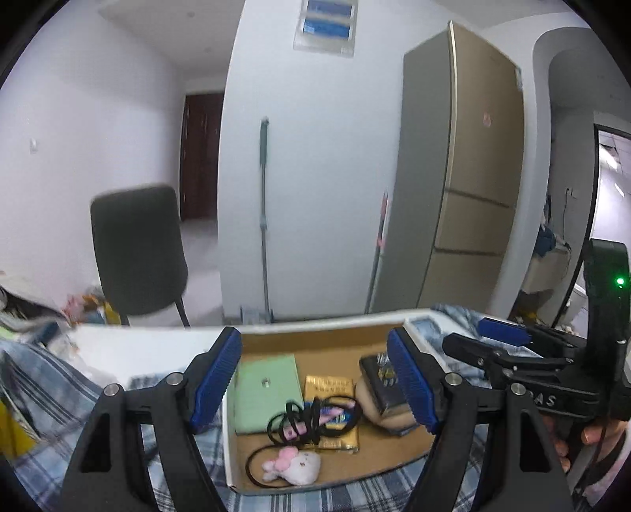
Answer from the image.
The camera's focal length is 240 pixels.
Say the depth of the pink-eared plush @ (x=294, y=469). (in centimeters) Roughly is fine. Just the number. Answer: 14
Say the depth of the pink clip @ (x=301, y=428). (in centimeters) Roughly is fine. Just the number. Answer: 18
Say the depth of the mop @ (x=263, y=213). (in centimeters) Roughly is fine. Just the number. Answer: 121
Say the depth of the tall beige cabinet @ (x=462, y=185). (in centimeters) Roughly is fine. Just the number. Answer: 81
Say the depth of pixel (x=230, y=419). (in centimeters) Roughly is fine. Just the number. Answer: 18
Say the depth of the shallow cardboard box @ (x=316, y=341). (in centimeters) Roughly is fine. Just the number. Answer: 30
